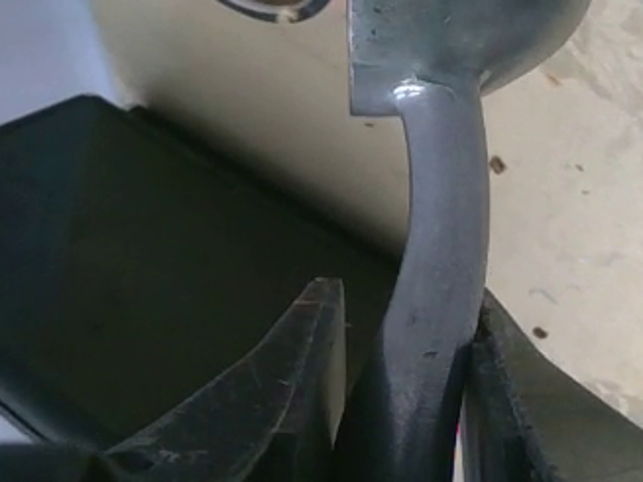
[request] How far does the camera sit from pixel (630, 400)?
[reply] It's about 20.1 in away.
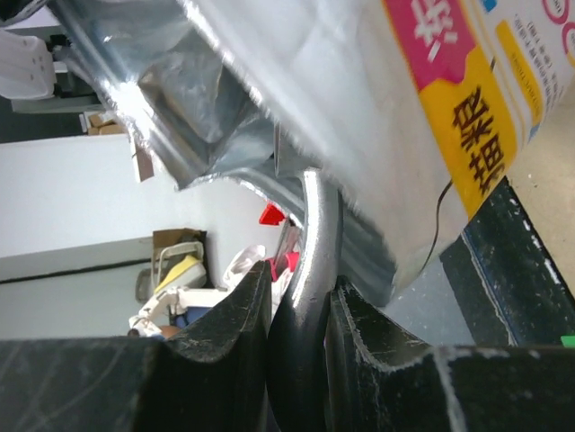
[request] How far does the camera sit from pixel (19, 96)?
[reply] It's about 17.2 in away.
